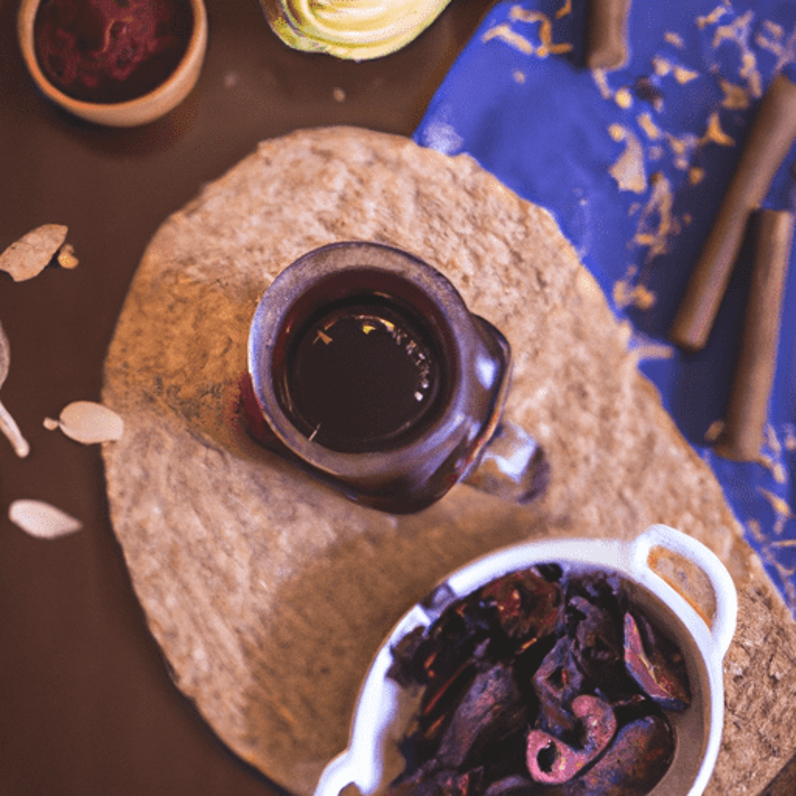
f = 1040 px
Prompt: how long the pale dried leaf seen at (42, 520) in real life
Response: 0.030 metres.

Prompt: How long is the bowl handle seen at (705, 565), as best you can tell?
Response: 0.045 metres.

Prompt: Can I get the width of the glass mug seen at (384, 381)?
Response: 0.084 metres.

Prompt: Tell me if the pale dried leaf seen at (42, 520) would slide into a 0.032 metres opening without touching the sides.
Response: Yes.

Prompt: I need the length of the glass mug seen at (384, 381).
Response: 0.123 metres.

